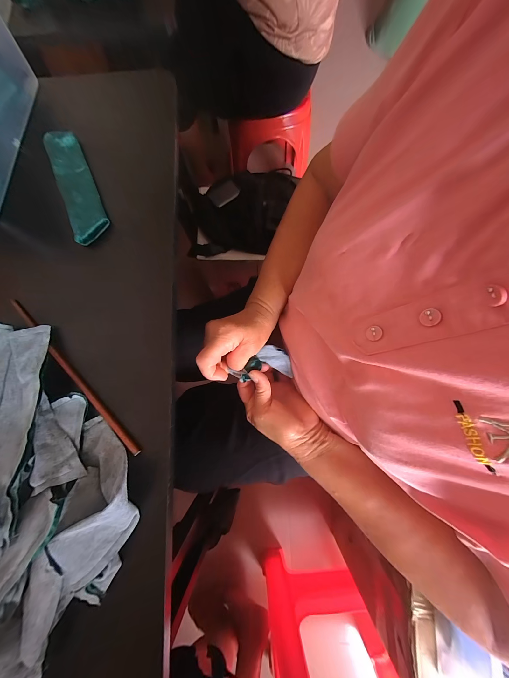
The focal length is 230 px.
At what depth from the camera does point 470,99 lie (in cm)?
12.9

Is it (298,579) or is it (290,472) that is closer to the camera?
(290,472)

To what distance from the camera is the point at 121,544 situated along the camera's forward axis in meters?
0.215

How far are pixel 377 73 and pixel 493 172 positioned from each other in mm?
2101

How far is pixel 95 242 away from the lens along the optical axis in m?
0.297

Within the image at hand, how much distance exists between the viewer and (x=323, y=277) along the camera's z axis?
232mm

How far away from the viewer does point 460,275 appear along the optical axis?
145mm

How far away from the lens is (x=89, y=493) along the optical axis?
221mm

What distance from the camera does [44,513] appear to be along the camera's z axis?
0.202 meters

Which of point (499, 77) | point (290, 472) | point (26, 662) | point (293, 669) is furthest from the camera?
point (293, 669)

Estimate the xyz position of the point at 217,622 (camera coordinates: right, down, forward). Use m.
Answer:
(-0.129, 0.988, 0.795)

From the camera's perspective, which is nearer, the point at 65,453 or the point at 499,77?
the point at 499,77

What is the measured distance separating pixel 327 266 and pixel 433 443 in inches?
6.64

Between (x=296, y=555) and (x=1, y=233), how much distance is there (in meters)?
1.191

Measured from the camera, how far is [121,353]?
0.904 ft

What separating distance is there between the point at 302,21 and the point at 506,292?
759mm

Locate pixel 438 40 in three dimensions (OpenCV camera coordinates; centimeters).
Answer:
(11.5, -18.6, 14.2)

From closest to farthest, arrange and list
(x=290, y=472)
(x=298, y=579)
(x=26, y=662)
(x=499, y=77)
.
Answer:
1. (x=499, y=77)
2. (x=26, y=662)
3. (x=290, y=472)
4. (x=298, y=579)

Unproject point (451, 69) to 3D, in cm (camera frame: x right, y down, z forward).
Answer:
(11.7, -16.1, 13.6)

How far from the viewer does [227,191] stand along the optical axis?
0.575 meters

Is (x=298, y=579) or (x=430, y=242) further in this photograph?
(x=298, y=579)

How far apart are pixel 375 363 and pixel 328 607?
89.6 cm

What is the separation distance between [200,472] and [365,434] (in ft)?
0.924
